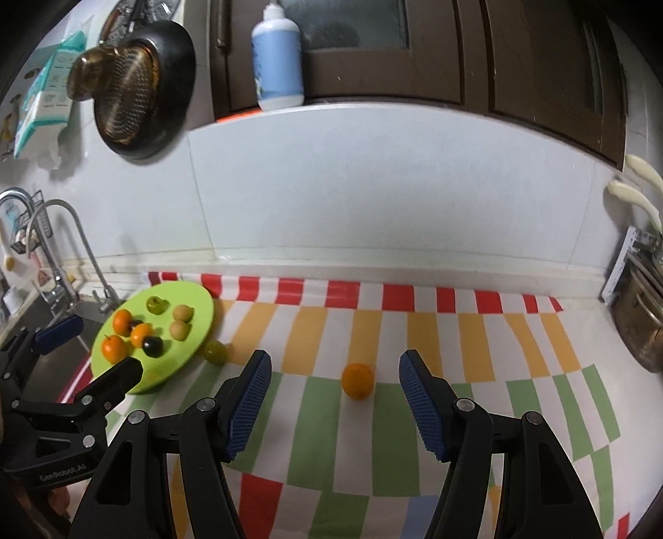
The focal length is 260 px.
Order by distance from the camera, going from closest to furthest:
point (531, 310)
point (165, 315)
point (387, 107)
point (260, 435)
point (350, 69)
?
point (260, 435)
point (387, 107)
point (350, 69)
point (531, 310)
point (165, 315)

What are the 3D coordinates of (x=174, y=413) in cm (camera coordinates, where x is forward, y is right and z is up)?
(20.7, -17.1, -13.6)

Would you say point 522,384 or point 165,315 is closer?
point 522,384

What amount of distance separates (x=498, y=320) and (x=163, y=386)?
43.3 cm

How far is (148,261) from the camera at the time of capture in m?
0.393

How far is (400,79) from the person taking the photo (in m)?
0.253

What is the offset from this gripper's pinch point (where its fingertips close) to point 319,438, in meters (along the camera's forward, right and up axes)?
(0.068, -0.015, -0.098)

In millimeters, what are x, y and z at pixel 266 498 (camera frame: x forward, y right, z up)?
(147, -56, -172)

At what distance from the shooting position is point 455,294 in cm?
32.9

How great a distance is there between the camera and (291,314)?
1.091ft

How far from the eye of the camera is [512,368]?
232 millimetres

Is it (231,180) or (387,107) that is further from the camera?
(231,180)

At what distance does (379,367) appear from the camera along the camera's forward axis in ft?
0.845

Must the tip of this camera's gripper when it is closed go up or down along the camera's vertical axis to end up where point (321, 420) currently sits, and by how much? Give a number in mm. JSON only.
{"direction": "down", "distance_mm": 87}

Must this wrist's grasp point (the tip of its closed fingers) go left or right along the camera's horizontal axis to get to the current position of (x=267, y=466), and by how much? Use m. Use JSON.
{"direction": "left", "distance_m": 0.059}

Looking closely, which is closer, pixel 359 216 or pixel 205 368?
pixel 205 368

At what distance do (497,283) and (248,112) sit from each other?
424 mm

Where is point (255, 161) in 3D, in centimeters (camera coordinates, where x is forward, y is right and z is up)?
(28.2, -9.9, 15.5)

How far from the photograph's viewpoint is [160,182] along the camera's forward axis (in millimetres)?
304

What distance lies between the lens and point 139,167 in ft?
0.943

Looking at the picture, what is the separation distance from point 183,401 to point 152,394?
50 millimetres

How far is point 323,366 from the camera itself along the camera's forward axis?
263 millimetres

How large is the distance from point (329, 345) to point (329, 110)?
0.268m

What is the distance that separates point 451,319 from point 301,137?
0.956 ft

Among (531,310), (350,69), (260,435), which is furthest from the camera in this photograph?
(531,310)

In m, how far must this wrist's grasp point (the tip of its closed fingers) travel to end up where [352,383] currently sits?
0.105

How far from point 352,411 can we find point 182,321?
249 millimetres
